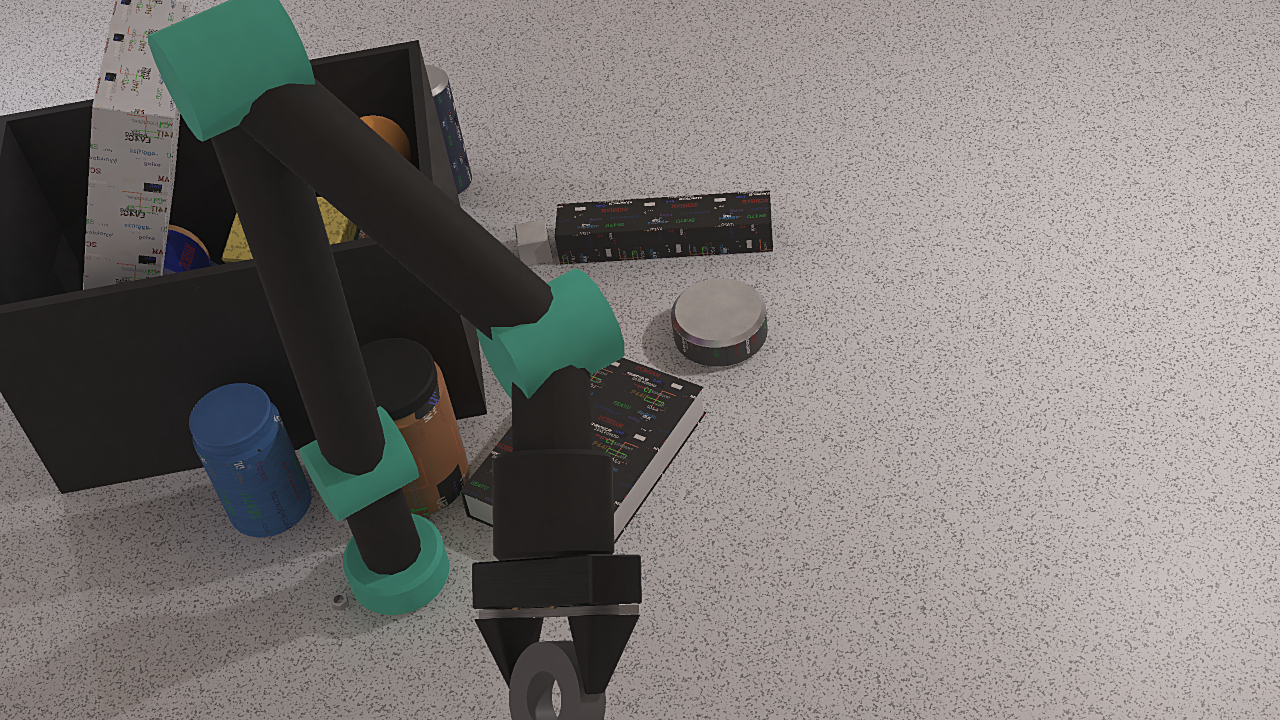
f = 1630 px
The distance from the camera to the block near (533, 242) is 154 cm.
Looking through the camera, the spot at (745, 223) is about 152 cm away.
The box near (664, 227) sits 152 cm from the camera.
